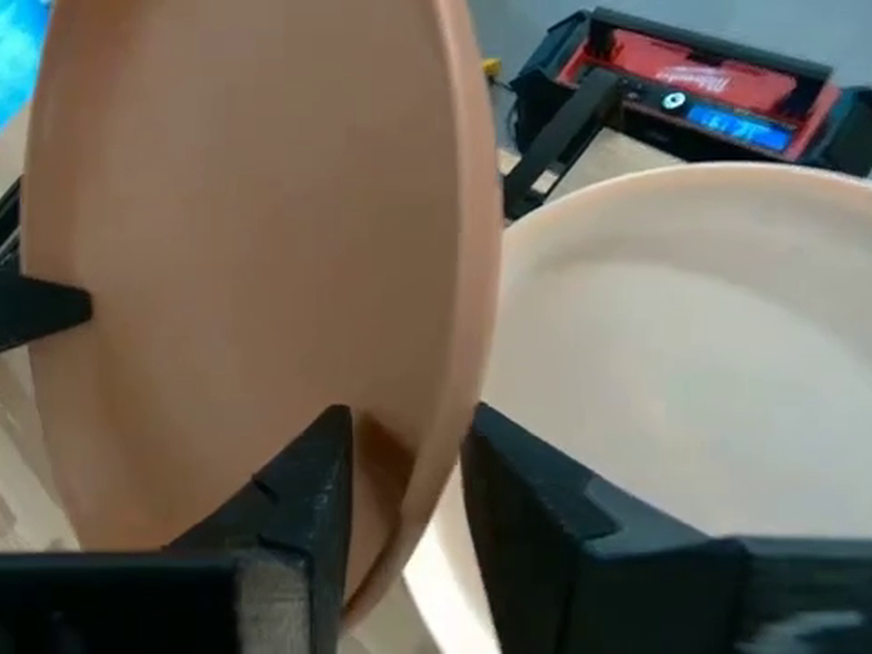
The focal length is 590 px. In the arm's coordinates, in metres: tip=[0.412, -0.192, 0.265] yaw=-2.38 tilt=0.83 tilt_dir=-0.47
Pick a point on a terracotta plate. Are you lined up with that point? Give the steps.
Terracotta plate: at (262, 197)
Going straight down, the gripper lands at: (409, 428)
Offset right in the picture ≈ -0.035 m
Offset up in the picture ≈ 0.061 m
Picture right, in the arm's axes = (cos(yaw), sin(yaw)) = (cos(-2.38), sin(-2.38)) = (-0.724, -0.690)
Picture up, in the arm's axes = (-sin(yaw), cos(yaw)) = (0.690, -0.724)
Move = offset right × picture right + offset up × picture up = -0.035 × (-0.724, -0.690) + 0.061 × (0.690, -0.724) = (0.067, -0.020) m
New position = tip + move = (0.412, -0.192) + (0.067, -0.020) = (0.479, -0.212) m
Length of the move = √(0.067² + (-0.020)²) = 0.070 m
Lined up (within 0.02 m)? 0.070 ≥ 0.02, so no
